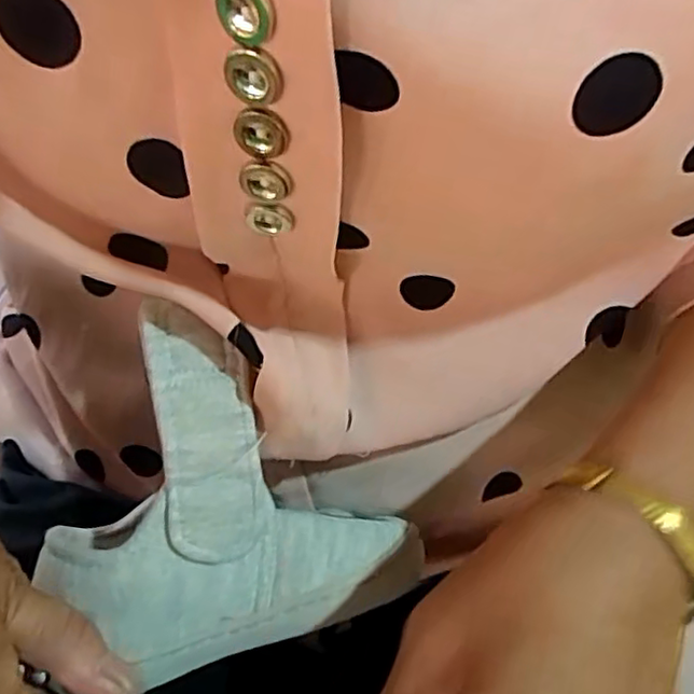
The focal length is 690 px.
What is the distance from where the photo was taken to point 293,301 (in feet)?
0.766

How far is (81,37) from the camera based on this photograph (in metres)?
0.157

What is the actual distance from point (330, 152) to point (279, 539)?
5.43 inches

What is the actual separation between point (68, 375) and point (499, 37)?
0.207m

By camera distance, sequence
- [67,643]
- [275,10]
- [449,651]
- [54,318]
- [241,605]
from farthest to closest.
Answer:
[54,318], [241,605], [67,643], [449,651], [275,10]

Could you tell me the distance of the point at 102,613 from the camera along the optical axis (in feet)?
0.722

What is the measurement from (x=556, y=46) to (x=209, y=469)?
0.152 metres

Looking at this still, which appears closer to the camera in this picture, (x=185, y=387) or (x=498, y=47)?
(x=498, y=47)

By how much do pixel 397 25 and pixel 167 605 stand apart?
0.184m

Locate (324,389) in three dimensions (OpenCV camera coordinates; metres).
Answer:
(-0.008, 0.016, 0.233)

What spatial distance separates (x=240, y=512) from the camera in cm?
22.7

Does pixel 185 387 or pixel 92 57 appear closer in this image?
pixel 92 57

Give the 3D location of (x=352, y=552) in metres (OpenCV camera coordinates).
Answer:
(0.002, 0.075, 0.245)

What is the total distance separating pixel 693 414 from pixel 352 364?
0.105m

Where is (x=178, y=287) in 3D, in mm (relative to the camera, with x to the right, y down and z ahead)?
(-52, -17, 211)

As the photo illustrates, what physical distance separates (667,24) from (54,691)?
0.815ft

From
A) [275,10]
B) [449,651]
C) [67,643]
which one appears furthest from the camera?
[67,643]

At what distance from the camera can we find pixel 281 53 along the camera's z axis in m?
0.143

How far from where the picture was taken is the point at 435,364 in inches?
9.80

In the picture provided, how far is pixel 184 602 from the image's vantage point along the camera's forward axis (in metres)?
0.226

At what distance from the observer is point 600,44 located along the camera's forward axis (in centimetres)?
14.9

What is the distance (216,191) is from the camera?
0.177 metres

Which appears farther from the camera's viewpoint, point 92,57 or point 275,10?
point 92,57
